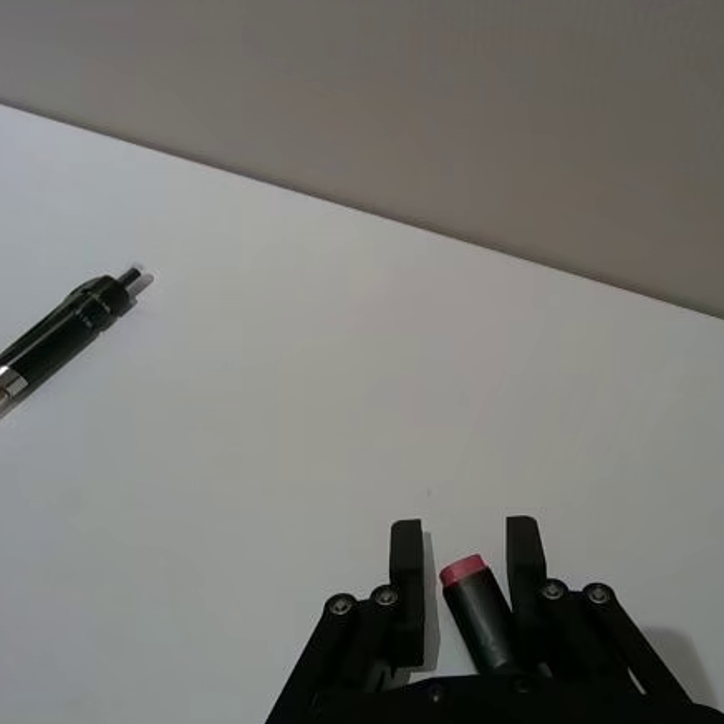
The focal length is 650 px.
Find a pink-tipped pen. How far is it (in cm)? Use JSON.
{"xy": [474, 610], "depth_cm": 16.2}
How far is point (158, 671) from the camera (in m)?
0.166
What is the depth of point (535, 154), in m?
0.226
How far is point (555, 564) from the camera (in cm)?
19.3
